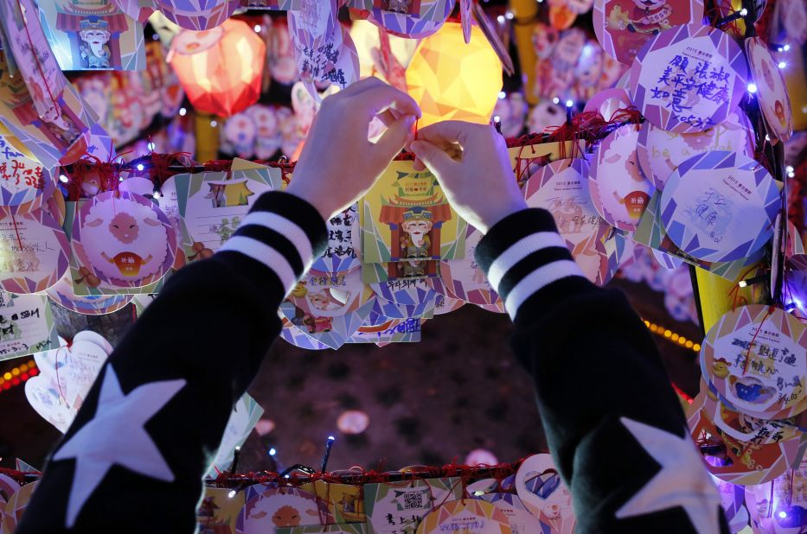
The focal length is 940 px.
Set the gripper width for the paper tag located at 688,78: how wide is it? I need it in metres. -> 0.093
How far does the white star on sleeve located at 117,437 extend at its longest? I need it in metres. -> 0.096
How wide is the deity illustration card located at 409,219 from the gripper's point of view? I need it in metres. -> 0.091
Tell me: the white star on sleeve located at 117,437 or the deity illustration card located at 409,219, which is nearer the camera? -> white star on sleeve
Please estimate how far the white star on sleeve located at 117,437 lies from the deity illustration card located at 409,219. I need it in metres. -> 0.390
